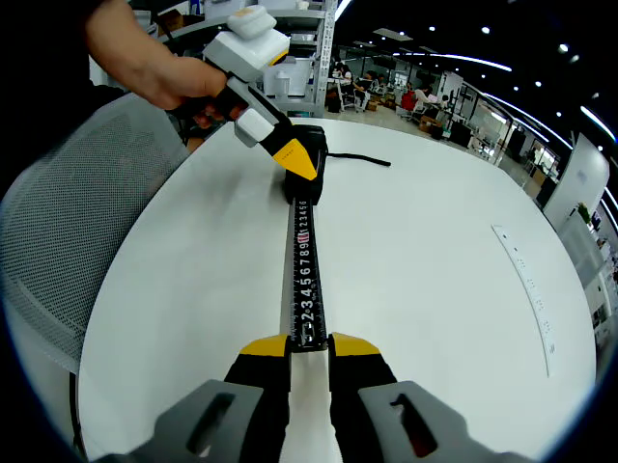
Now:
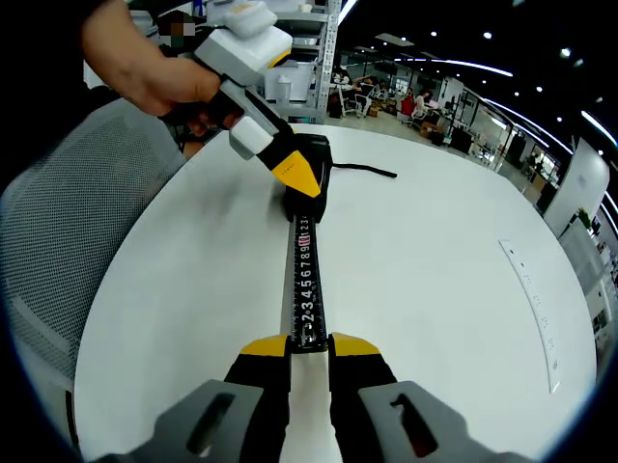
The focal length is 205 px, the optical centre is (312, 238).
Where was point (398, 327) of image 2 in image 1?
[392, 301]
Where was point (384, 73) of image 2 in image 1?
[383, 68]
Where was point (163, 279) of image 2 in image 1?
[170, 260]
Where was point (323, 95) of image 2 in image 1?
[322, 90]
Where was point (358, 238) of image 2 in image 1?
[354, 220]
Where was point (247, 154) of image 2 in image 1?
[251, 142]
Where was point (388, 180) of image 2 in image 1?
[384, 170]
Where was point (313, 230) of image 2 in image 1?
[311, 216]
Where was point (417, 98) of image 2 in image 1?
[417, 93]
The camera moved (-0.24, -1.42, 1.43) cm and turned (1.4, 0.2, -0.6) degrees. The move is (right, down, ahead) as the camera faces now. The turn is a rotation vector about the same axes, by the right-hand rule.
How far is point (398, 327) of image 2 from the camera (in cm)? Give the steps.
Match in image 1: (392, 301)
Lens distortion: too large to triangulate
Estimated depth ≈ 14.9 cm
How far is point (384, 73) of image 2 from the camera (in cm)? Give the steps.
Match in image 1: (383, 68)
Lens distortion: too large to triangulate
Estimated depth ≈ 369.1 cm
